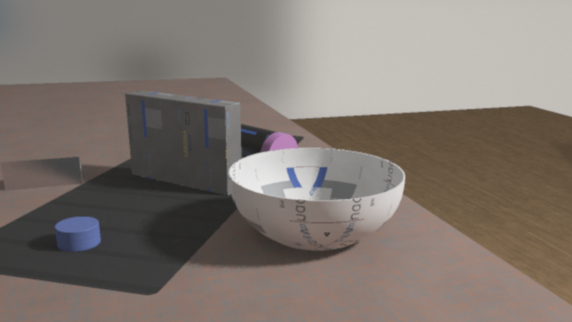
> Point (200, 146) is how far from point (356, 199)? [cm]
27.2
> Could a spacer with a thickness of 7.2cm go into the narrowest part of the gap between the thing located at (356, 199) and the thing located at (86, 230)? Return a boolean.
true
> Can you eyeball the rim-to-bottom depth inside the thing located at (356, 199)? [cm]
6.2
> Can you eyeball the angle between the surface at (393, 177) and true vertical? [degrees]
7
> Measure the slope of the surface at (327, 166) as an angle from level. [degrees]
77
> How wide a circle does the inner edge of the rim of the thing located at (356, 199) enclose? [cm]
17.7
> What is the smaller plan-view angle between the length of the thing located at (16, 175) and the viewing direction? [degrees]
71
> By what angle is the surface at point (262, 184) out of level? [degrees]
62
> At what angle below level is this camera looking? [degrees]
16
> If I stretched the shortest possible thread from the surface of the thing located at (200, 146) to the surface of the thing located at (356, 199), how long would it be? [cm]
6.0
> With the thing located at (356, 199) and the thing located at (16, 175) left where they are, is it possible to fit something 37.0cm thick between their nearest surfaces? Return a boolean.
false
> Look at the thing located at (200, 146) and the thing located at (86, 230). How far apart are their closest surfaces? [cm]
17.2
